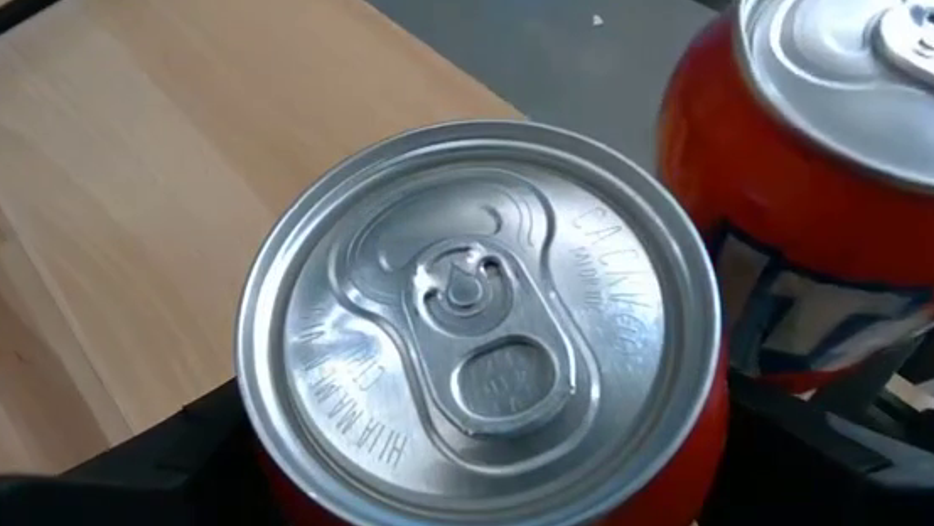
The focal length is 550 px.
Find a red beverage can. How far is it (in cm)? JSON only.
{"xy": [483, 338], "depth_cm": 6.9}
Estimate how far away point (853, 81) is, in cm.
7.6
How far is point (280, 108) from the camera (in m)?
0.252
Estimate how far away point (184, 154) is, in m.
0.247
